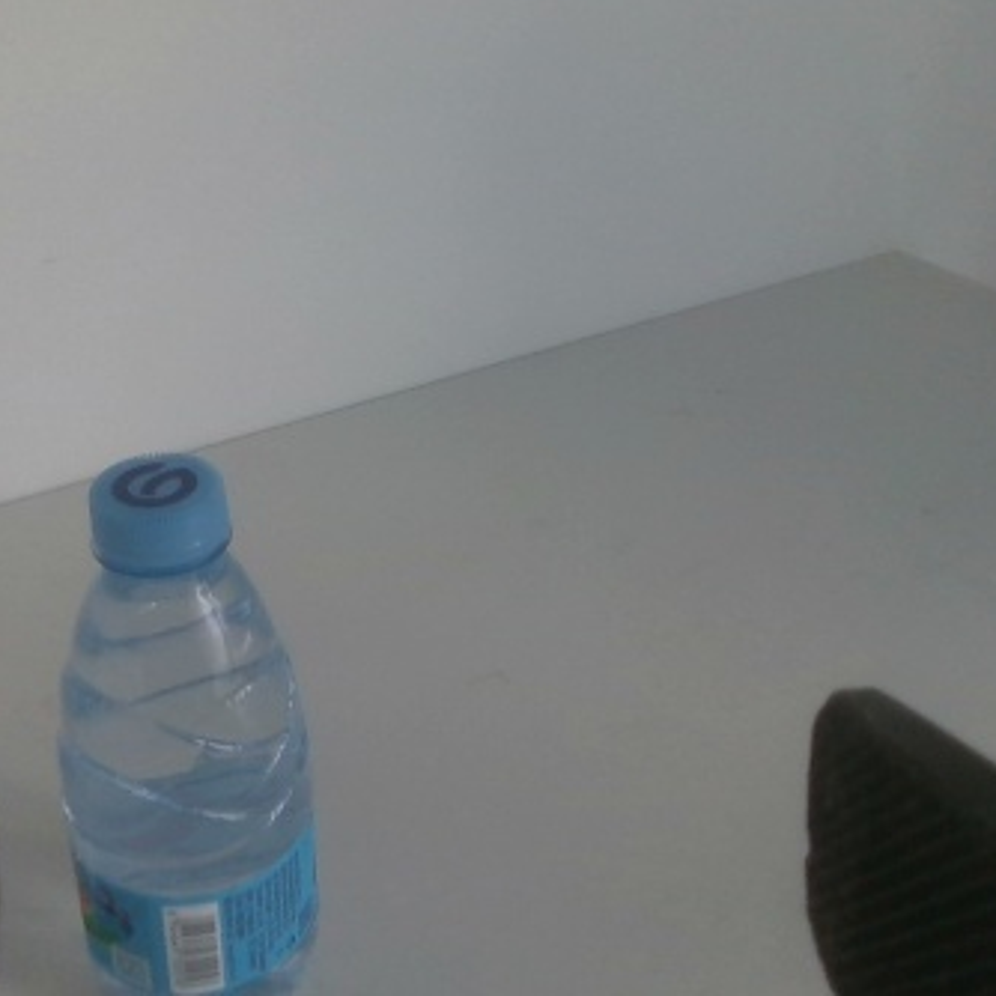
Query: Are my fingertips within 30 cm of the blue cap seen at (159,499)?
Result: Yep.
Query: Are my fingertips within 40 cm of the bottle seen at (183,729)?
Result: Yep.
